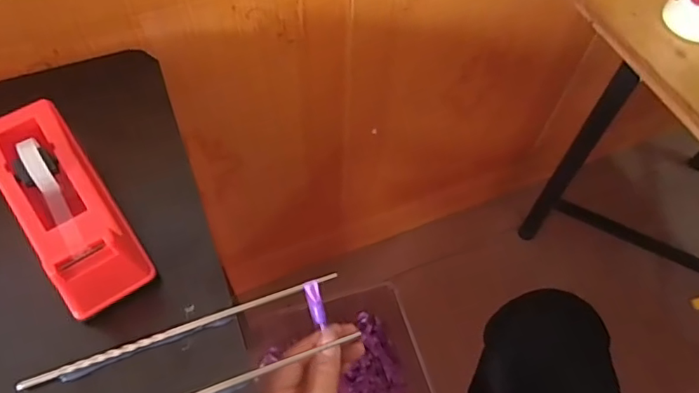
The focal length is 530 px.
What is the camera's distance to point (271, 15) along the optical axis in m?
0.589

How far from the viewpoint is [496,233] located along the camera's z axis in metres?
1.350

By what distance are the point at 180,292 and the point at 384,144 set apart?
0.573m

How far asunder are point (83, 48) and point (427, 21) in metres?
0.414

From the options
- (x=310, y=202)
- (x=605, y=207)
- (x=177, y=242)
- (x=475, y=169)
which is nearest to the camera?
(x=177, y=242)

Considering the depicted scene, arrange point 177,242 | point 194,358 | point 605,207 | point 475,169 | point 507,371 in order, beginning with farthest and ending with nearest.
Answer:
point 605,207 > point 475,169 > point 507,371 > point 177,242 > point 194,358

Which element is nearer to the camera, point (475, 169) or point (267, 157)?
point (267, 157)

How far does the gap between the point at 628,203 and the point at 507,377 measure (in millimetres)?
992

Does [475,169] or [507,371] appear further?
[475,169]

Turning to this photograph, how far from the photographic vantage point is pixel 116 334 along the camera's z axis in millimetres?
378

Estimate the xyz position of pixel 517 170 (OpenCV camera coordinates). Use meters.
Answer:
(0.403, -0.063, 1.268)

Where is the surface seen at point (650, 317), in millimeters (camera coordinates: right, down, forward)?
(663, 267, 1165)

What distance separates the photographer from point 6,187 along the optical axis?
0.362 meters

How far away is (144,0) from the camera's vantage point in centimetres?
51.8

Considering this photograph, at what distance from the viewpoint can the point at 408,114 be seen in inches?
34.47

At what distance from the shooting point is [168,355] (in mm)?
367

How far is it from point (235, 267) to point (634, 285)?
873mm

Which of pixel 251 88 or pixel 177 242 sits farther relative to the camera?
pixel 251 88

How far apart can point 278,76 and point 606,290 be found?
95.6 cm

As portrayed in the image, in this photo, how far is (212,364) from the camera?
0.367 meters

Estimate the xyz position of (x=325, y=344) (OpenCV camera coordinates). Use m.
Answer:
(-0.017, 0.110, 0.392)

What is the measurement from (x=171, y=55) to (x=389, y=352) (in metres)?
0.771

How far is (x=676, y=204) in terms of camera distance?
1338 millimetres
